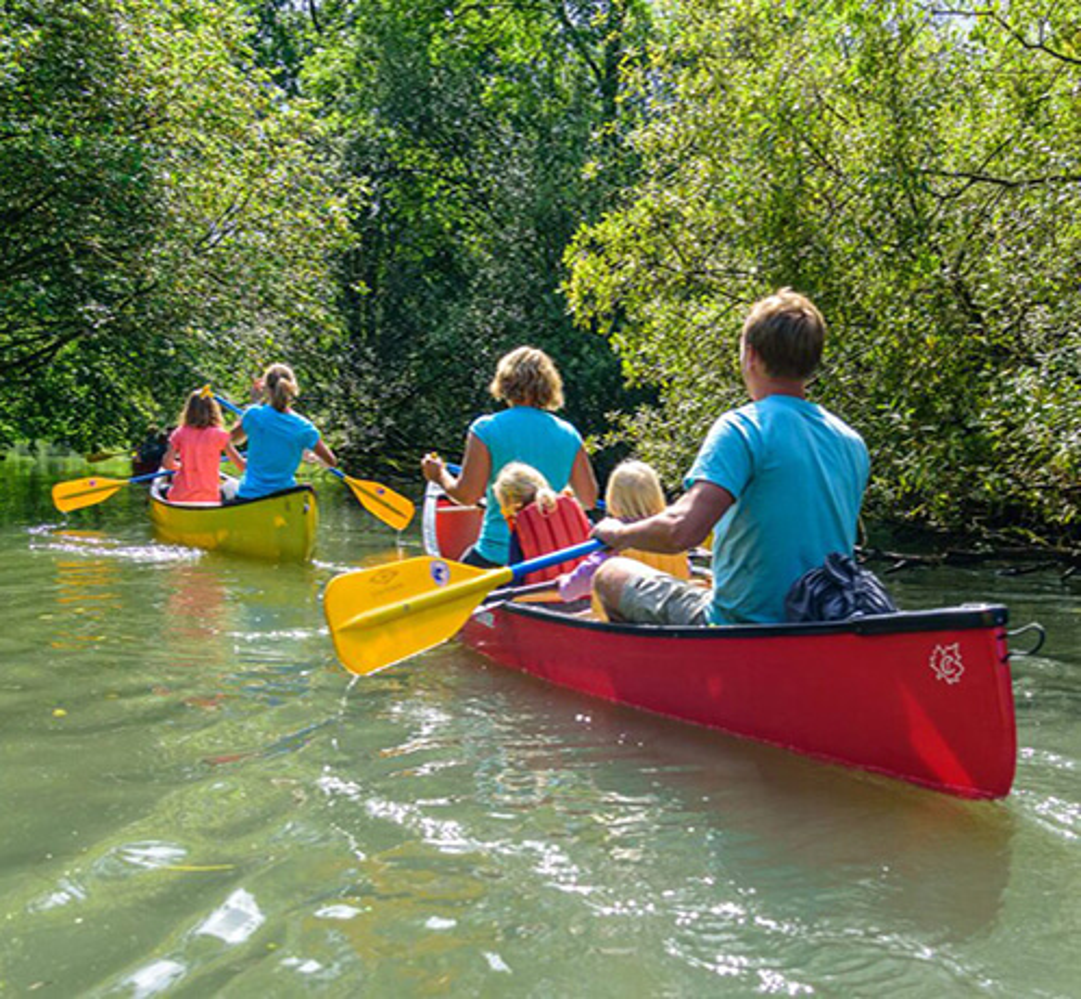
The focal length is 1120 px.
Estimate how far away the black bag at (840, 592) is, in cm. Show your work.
Endpoints: (784, 614), (892, 598)
Physical size ≈ 36.8 cm
Size in the image = √((892 − 784)² + (614 − 598)²) = 109 px
Depth = focal length × physical size / size in the image = 1120 × 36.8 / 109 = 378.1 cm
